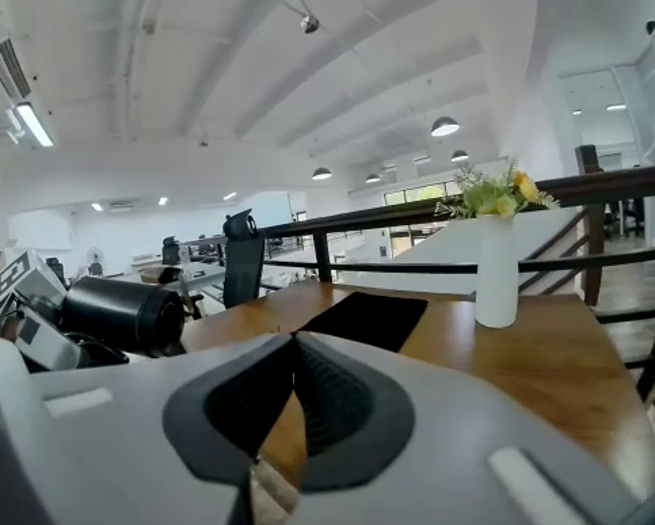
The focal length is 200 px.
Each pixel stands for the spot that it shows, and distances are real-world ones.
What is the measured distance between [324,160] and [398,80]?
10.495ft

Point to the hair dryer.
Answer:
[125, 312]

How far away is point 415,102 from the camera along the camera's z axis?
12.300 ft

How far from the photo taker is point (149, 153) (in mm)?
3136

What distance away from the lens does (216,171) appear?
4213 millimetres

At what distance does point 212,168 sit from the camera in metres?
4.135

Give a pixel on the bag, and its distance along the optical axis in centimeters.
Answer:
(365, 320), 61.2 centimeters

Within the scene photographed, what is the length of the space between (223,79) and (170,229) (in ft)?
11.889

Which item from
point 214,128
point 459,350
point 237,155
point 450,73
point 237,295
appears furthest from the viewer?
point 237,155

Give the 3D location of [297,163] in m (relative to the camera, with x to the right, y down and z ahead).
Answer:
(-0.813, -2.839, 5.420)

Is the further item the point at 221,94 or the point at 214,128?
the point at 214,128

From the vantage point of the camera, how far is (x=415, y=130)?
15.626 ft

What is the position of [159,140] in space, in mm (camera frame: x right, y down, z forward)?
(-3720, -2667, 3162)

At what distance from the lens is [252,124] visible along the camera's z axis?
3872 millimetres

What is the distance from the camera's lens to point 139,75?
1.524m

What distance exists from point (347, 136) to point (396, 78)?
215.8 cm

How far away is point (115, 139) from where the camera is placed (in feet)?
8.154

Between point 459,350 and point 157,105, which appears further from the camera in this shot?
point 157,105

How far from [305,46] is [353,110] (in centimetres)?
200.7
